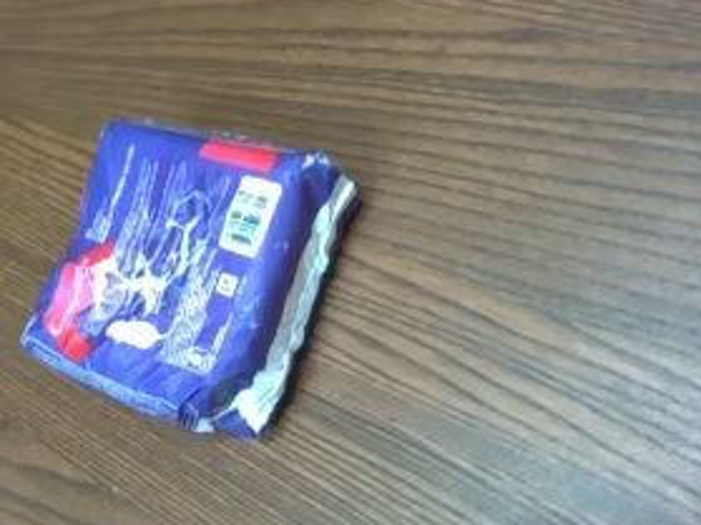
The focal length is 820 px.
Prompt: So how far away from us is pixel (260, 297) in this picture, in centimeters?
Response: Its depth is about 33.7 centimeters.

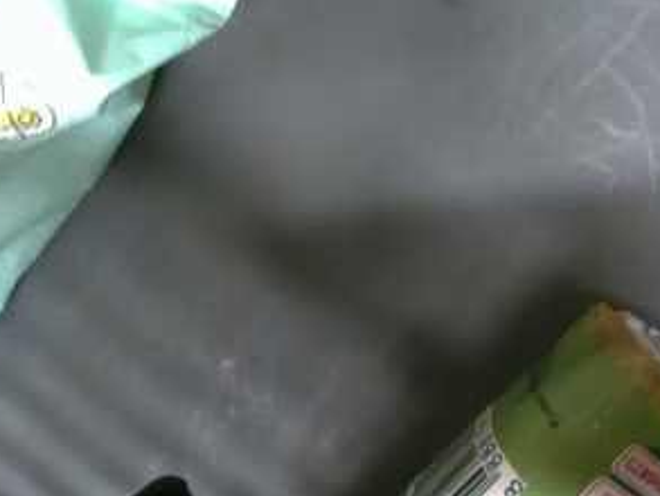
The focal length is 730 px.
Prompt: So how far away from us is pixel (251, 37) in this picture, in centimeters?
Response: Its depth is about 12.8 centimeters.

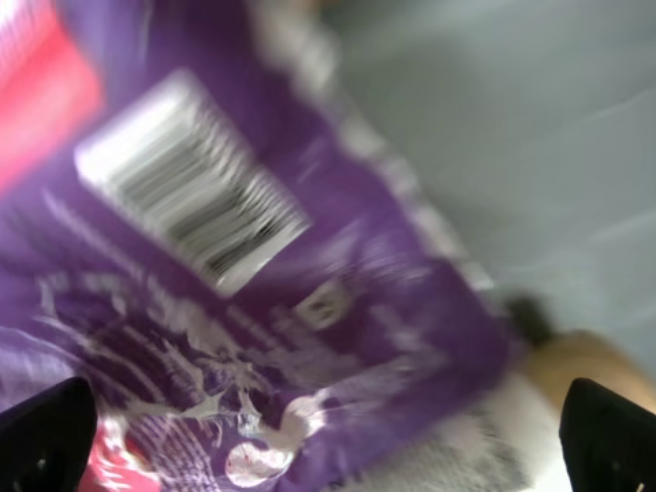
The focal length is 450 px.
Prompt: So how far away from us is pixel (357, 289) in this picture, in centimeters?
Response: Its depth is about 9.6 centimeters.

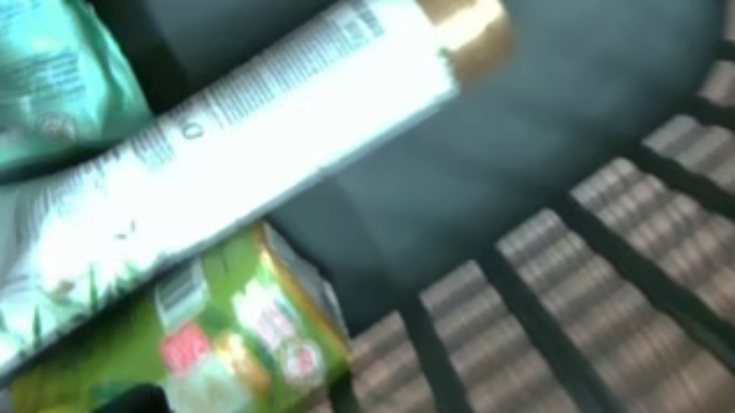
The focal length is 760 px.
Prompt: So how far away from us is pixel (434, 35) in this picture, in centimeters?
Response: Its depth is about 24.5 centimeters.

